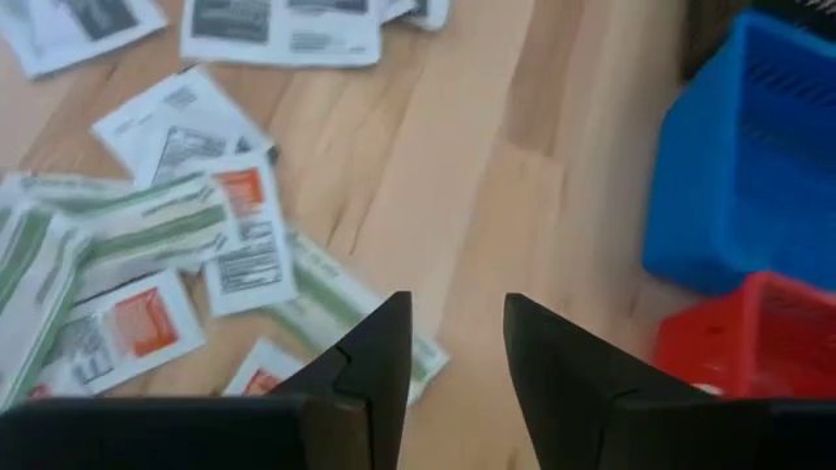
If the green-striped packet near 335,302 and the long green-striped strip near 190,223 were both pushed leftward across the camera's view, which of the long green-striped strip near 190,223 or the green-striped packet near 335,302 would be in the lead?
The long green-striped strip

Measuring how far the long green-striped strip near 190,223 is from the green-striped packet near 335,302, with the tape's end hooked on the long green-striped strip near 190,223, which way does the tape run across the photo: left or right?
Right

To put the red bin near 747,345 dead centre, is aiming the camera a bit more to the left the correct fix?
No

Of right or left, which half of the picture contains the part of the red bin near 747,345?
Right

